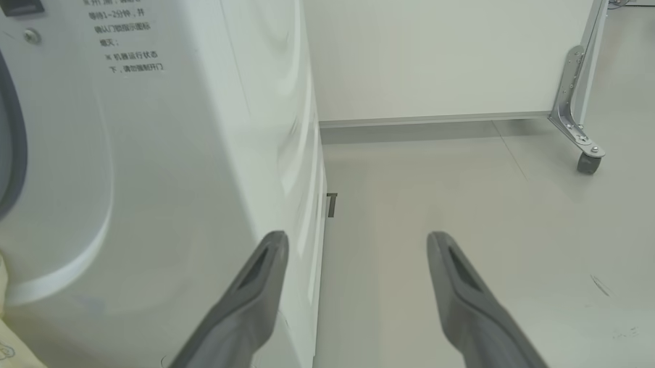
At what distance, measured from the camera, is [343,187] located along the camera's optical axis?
0.831m

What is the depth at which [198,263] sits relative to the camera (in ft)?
0.898

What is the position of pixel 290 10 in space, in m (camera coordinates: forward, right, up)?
(0.484, -0.045, 0.214)

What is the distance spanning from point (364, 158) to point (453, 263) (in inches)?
33.58

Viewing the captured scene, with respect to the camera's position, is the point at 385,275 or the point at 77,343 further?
the point at 385,275

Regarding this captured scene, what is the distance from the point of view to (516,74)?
2.689 ft

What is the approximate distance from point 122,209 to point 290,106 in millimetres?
231

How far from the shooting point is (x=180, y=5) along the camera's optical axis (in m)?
0.179

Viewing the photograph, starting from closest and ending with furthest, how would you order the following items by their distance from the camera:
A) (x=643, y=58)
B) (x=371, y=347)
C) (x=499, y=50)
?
(x=371, y=347), (x=499, y=50), (x=643, y=58)

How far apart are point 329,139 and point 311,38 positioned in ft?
1.016

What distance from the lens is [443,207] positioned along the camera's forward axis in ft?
2.390

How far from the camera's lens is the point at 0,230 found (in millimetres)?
281

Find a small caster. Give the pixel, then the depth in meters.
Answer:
[586, 163], 0.752 meters

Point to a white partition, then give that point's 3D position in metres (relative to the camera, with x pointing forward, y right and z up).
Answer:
(444, 30), at (0.781, 0.244, 0.316)

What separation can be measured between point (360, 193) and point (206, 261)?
0.561 meters

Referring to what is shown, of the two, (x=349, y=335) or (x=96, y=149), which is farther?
(x=349, y=335)

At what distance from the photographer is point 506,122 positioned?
102.1 cm

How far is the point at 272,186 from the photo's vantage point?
0.306m

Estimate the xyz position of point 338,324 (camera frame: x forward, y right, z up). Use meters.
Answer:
(0.510, 0.017, -0.208)
